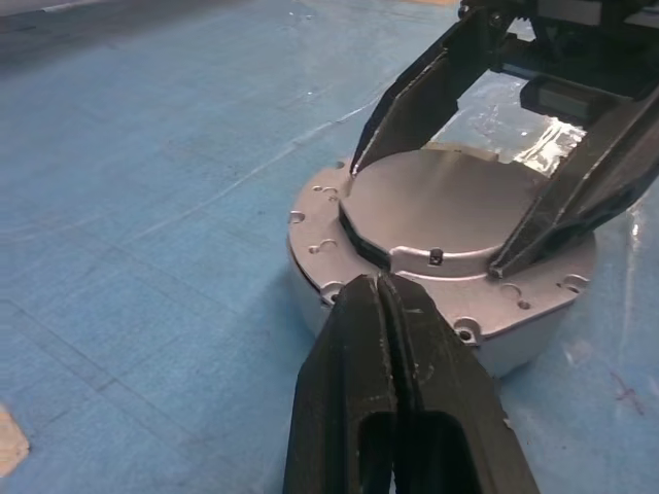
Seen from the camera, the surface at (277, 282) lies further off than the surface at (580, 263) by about 5.3 centimeters.
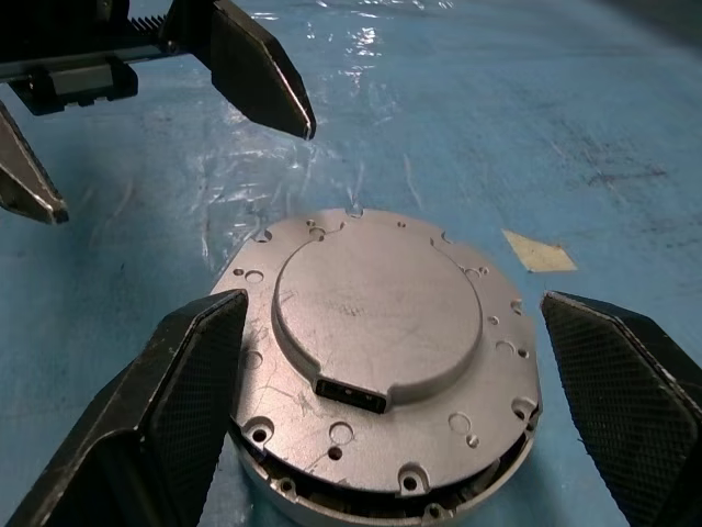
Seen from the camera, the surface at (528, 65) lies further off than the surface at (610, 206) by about 13.4 centimeters.
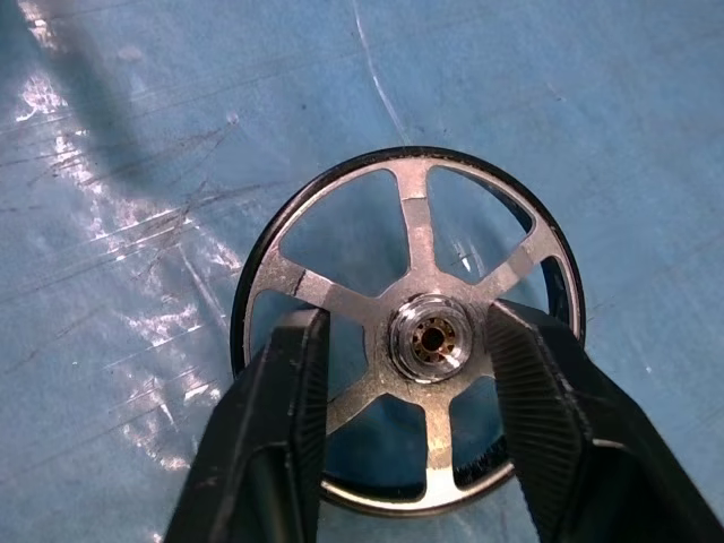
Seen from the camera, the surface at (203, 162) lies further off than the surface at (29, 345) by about 2.4 centimeters.
